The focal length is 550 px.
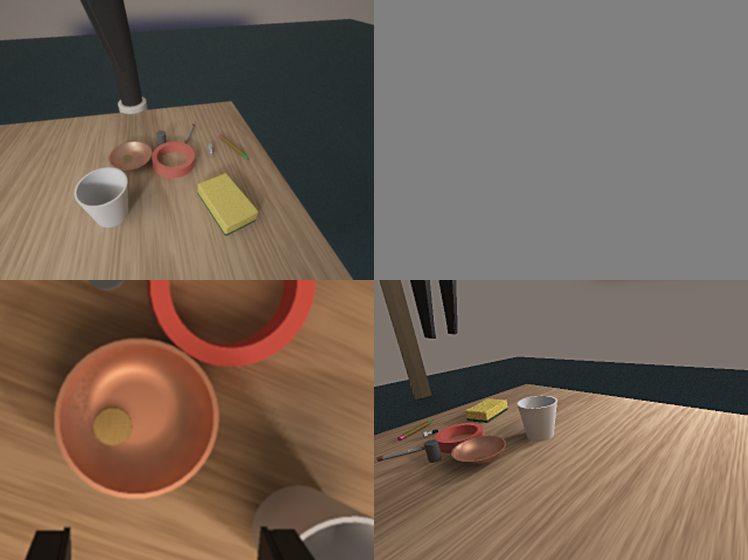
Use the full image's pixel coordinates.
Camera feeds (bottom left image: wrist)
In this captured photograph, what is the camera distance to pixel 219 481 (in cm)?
37.2

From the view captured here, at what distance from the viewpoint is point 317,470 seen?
38.2 cm

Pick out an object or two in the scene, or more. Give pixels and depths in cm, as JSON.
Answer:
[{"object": "bowl", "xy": [153, 408], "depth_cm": 34.9}, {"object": "cup", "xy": [350, 556], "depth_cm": 37.2}, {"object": "coin", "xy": [112, 425], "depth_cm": 34.4}]

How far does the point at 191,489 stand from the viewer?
37.1cm

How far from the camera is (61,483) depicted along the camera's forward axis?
0.36 metres
